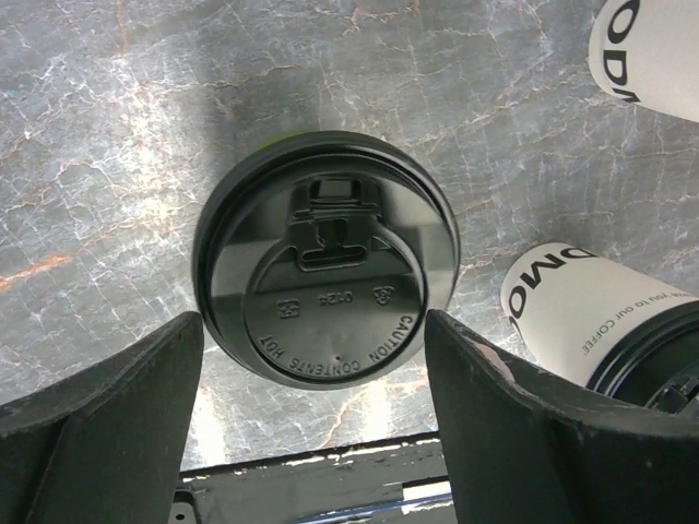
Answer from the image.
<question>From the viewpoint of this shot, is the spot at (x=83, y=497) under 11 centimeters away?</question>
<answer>yes</answer>
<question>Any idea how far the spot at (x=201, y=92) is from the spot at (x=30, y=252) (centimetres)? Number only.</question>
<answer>12.4</answer>
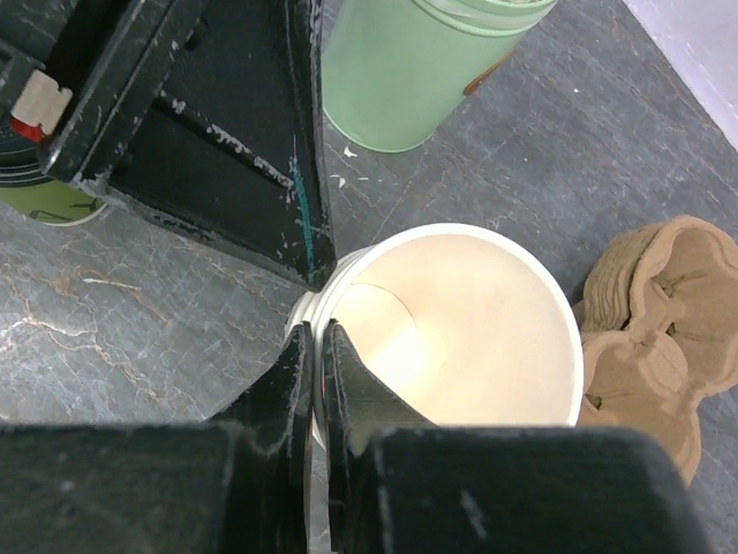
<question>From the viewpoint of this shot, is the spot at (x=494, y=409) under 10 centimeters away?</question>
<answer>no</answer>
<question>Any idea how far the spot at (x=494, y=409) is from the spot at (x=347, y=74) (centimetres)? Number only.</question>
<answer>24.7</answer>
